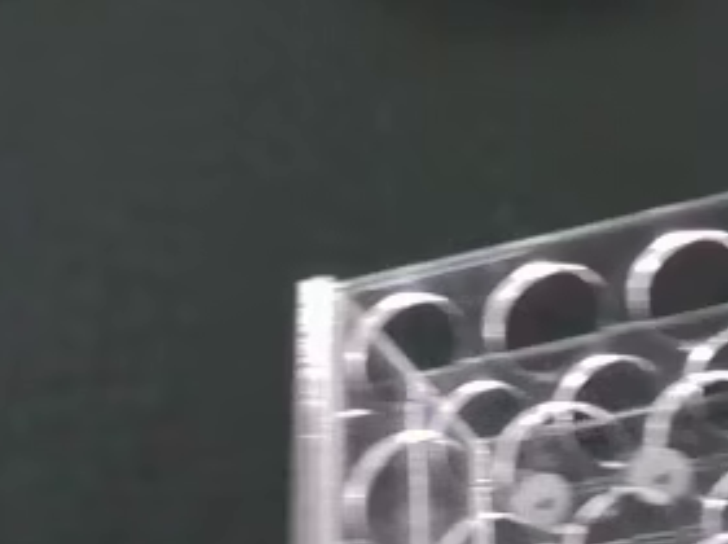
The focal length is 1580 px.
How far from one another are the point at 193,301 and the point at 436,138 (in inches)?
2.65

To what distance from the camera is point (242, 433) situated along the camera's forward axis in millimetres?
349

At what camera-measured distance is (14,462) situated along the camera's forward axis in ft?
1.22

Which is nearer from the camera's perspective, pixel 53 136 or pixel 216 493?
pixel 216 493

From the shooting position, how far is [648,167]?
336mm

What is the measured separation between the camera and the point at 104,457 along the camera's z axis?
1.188ft

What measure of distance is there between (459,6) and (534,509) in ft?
0.44

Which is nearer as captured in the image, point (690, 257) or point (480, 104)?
point (690, 257)

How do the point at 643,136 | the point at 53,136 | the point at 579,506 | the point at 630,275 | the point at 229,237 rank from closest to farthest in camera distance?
the point at 630,275 < the point at 579,506 < the point at 643,136 < the point at 229,237 < the point at 53,136

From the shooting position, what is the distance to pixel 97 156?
1.338ft

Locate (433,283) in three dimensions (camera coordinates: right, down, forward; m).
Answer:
(0.011, 0.002, 0.257)

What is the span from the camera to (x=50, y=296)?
0.39m

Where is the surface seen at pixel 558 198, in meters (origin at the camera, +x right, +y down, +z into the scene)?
(0.042, -0.016, 0.343)

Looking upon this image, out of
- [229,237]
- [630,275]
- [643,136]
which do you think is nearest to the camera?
[630,275]

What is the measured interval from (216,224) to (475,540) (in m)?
0.12

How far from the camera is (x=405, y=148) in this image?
367 millimetres

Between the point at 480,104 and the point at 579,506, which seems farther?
the point at 480,104

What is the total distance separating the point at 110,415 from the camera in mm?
367

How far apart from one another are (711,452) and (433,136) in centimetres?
11.0

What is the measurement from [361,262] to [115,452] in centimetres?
6.7

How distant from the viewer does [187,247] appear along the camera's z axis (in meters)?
0.38

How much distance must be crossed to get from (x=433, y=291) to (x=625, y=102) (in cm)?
10.9

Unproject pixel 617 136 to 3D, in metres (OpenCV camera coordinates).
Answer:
(0.056, -0.030, 0.343)
